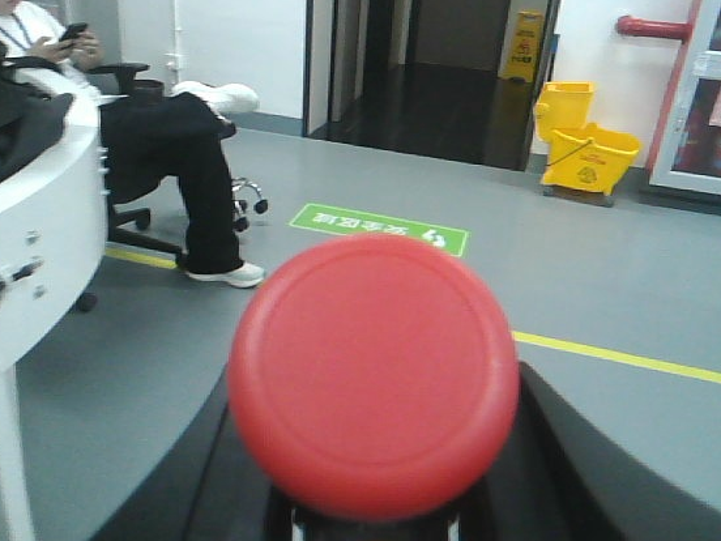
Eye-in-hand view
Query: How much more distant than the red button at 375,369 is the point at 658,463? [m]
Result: 1.61
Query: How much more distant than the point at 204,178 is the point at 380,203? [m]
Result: 0.92
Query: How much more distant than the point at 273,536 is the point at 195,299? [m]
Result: 2.14
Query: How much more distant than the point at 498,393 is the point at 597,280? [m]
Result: 2.47
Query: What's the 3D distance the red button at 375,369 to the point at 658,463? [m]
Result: 1.84
